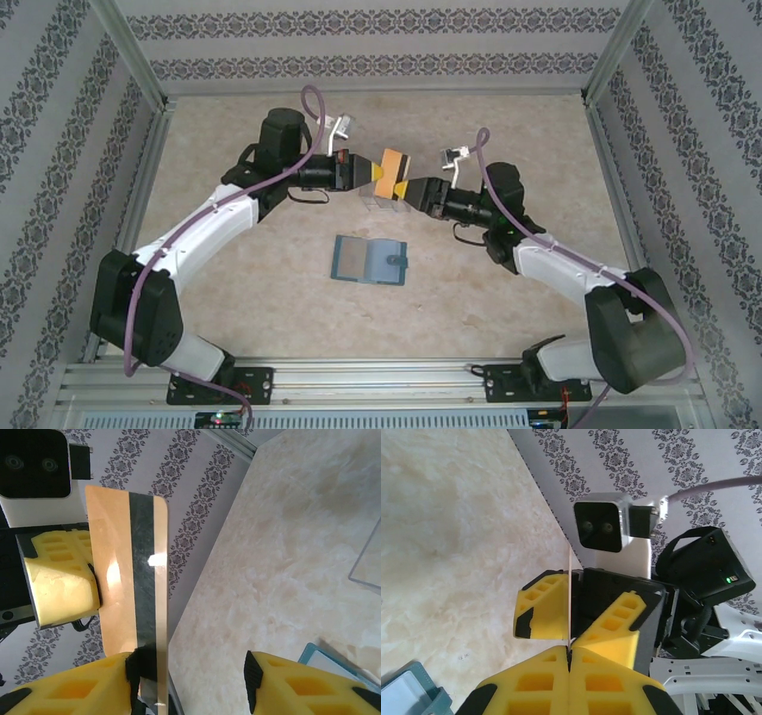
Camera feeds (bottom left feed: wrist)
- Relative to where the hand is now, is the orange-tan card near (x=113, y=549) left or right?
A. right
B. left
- B
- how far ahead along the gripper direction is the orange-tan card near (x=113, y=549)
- 1.7 centimetres
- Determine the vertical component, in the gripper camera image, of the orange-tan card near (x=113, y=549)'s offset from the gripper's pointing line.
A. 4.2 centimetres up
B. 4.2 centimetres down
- A
